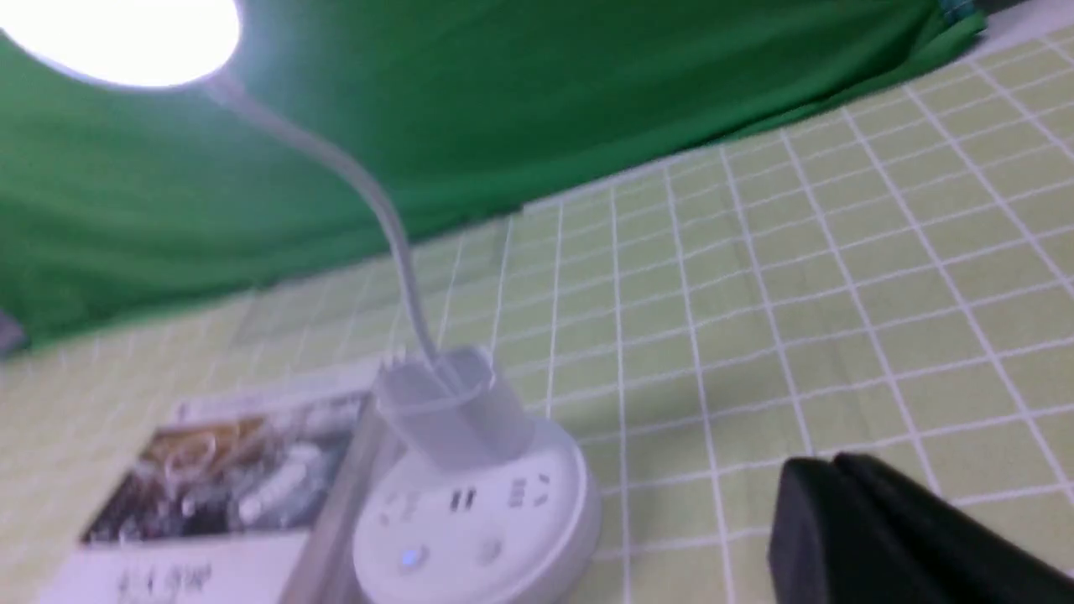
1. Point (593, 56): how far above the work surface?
103 mm
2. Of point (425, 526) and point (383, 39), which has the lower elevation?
Point (425, 526)
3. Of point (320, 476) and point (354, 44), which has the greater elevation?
Point (354, 44)
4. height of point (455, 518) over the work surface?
31 mm
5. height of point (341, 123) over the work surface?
128 mm
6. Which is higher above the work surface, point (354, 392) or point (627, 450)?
Point (354, 392)
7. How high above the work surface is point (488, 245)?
0 mm
